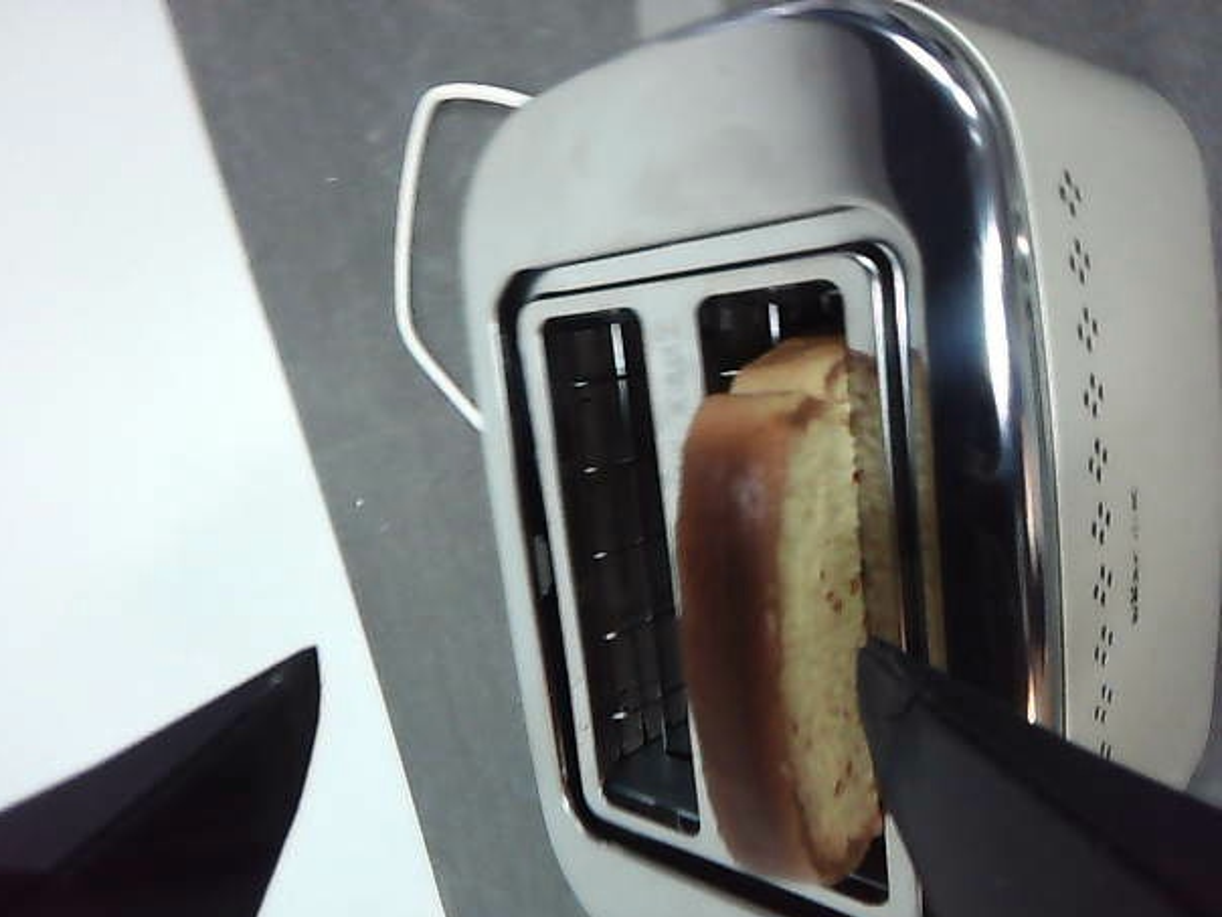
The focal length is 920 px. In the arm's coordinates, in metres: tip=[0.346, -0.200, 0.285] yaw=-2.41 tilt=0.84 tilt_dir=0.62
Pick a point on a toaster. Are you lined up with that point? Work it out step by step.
Toaster: pixel (905, 181)
Going straight down, the gripper lands at: (823, 572)
Offset right in the picture ~ -0.005 m, after correcting for the viewing angle (in raw pixels, the point is right of the landing spot)
Offset up in the picture ~ 0.069 m
Picture right, in the arm's axes = (cos(yaw), sin(yaw)) = (cos(-2.41), sin(-2.41)) = (-0.744, -0.668)
Picture up, in the arm's axes = (-sin(yaw), cos(yaw)) = (0.668, -0.744)
Move = offset right * picture right + offset up * picture up = -0.005 * (-0.744, -0.668) + 0.069 * (0.668, -0.744) = (0.050, -0.048) m
Goal = tip + move = (0.346, -0.200) + (0.050, -0.048) = (0.396, -0.248) m
Length of the move = sqrt(0.050**2 + (-0.048)**2) = 0.069 m
Lined up (within 0.02 m)? 0.069 >= 0.02, so no
